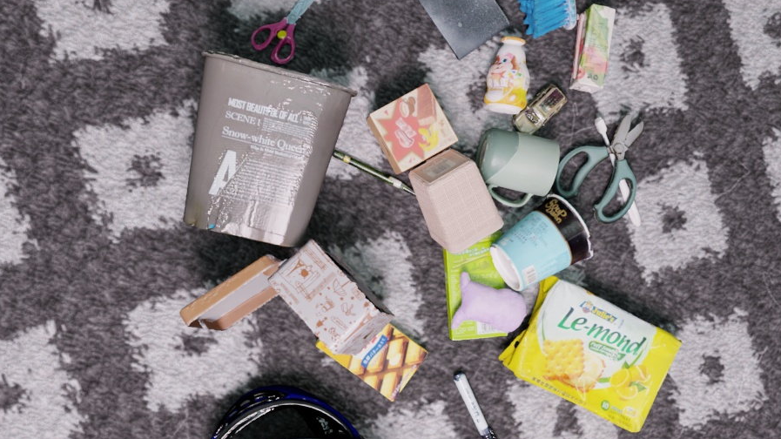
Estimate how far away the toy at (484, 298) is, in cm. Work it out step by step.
Opposite edges: (460, 300), (527, 313)
Real span parallel to the image plane ~ 9.7 cm
Apparent span = sqrt((527 - 460)**2 + (313 - 300)**2) = 68 px
Focal length ~ 800 px
Distance = focal length * real span / apparent span = 800 * 9.7 / 68 = 114.1 cm
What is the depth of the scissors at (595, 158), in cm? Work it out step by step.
Opposite edges: (629, 112), (629, 218)
Real span parallel to the image plane ~ 15.9 cm
Apparent span = 218 - 112 = 106 px
Distance = focal length * real span / apparent span = 800 * 15.9 / 106 = 120.0 cm
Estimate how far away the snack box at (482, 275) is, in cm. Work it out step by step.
Opposite edges: (494, 232), (502, 336)
Real span parallel to the image plane ~ 15.4 cm
Apparent span = sqrt((502 - 494)**2 + (336 - 232)**2) = 104 px
Distance = focal length * real span / apparent span = 800 * 15.4 / 104 = 118.5 cm
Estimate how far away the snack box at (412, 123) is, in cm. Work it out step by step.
Opposite edges: (380, 147), (443, 112)
Real span parallel to the image plane ~ 10.3 cm
Apparent span = sqrt((443 - 380)**2 + (147 - 112)**2) = 72 px
Distance = focal length * real span / apparent span = 800 * 10.3 / 72 = 114.4 cm
